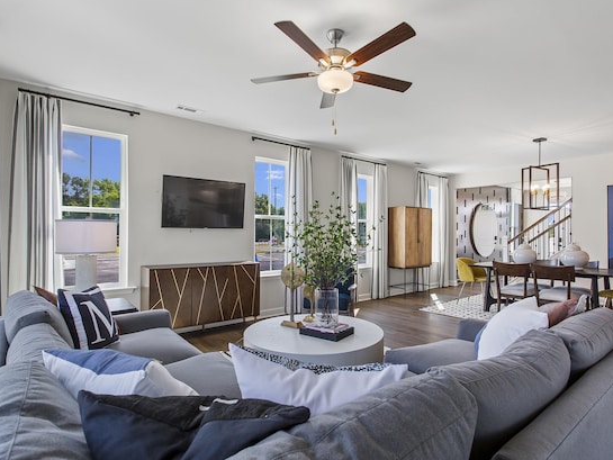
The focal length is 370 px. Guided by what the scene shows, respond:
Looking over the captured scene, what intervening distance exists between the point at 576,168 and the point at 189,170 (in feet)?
21.0

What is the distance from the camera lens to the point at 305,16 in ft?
7.85

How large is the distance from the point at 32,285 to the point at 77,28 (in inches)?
91.1

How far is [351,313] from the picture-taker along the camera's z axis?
3808 millimetres

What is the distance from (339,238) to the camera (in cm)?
253

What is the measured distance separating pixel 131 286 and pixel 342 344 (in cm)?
288

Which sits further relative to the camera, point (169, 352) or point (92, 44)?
point (92, 44)

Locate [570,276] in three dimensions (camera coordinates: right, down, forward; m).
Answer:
(3.00, 0.52, 4.12)

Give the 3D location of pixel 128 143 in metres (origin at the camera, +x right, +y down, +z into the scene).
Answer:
(-1.99, -0.97, 4.27)

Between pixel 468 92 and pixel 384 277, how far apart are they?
4.03 m

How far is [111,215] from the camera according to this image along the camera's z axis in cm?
422

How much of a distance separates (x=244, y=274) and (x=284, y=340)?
2341 millimetres

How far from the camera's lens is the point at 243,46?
279 centimetres

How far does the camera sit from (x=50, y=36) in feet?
9.02

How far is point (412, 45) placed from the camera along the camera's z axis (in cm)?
269

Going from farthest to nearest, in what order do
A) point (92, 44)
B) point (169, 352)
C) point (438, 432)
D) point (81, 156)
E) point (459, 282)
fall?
point (459, 282) > point (81, 156) > point (92, 44) > point (169, 352) > point (438, 432)

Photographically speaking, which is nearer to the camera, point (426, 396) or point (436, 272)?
point (426, 396)

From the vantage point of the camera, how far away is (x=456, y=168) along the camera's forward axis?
7.60 m

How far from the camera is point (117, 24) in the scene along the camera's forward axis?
2.55m

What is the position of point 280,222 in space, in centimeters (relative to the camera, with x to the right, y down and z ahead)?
(-38, -12, 565)

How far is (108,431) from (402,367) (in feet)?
2.27

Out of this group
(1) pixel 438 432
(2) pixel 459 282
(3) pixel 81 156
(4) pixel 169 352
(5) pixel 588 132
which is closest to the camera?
(1) pixel 438 432

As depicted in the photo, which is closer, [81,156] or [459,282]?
[81,156]
